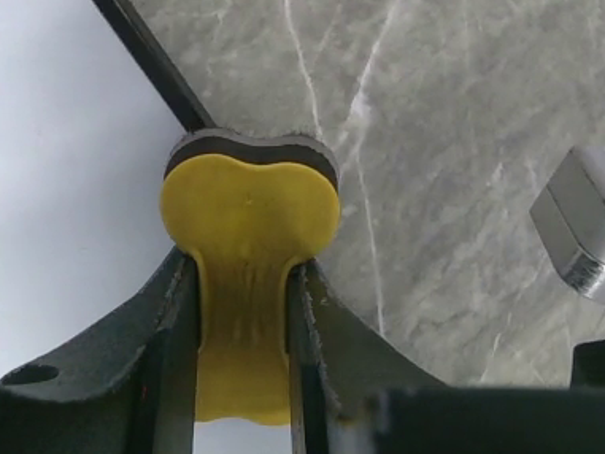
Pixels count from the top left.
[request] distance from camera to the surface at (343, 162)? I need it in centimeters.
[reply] ~33.5 cm
